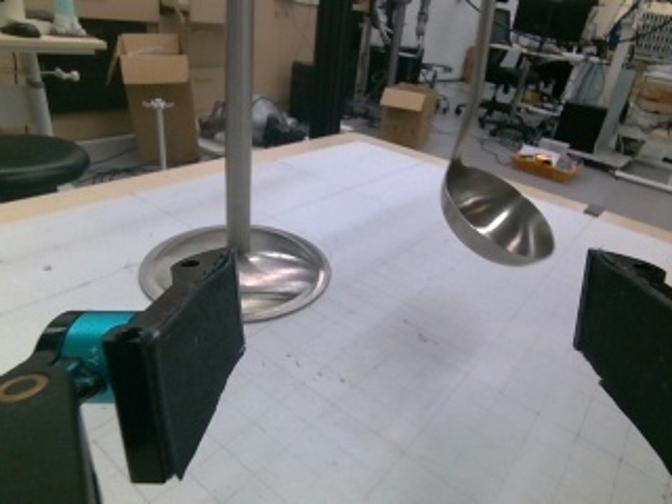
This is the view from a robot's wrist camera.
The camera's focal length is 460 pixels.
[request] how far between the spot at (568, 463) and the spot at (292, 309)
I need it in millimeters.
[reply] 197 mm.
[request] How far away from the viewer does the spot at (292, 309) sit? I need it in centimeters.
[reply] 33.3 cm.
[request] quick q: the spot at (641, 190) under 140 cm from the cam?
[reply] No.
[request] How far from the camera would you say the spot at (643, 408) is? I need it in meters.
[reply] 0.077 m.
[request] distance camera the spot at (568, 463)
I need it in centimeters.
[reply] 23.8 cm.
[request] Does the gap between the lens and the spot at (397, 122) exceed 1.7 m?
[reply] Yes.
